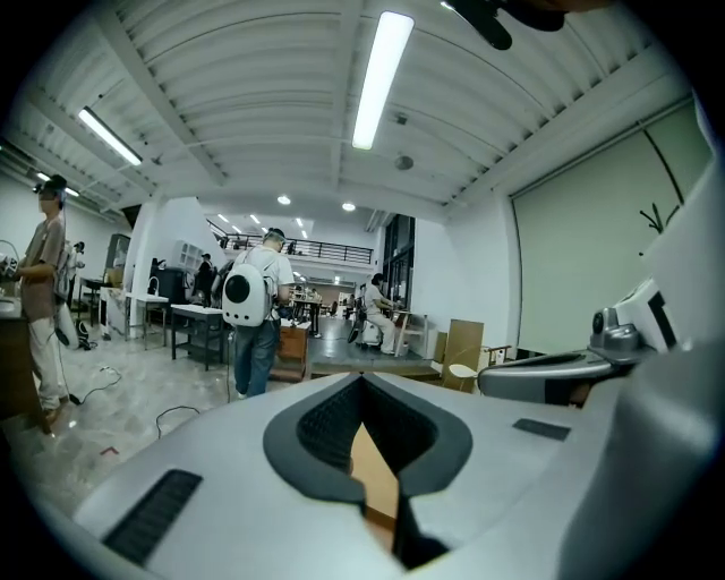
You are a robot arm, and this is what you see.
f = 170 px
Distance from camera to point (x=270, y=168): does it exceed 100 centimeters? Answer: Yes
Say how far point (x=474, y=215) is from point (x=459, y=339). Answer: 180 centimeters
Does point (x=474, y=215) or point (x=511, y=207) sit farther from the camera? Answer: Point (x=474, y=215)
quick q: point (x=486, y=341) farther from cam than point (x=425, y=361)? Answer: No
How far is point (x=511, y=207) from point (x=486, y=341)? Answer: 172 centimeters
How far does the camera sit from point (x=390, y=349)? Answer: 284 centimeters
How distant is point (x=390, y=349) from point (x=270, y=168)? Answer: 348 centimeters
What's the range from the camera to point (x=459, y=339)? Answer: 220 centimeters
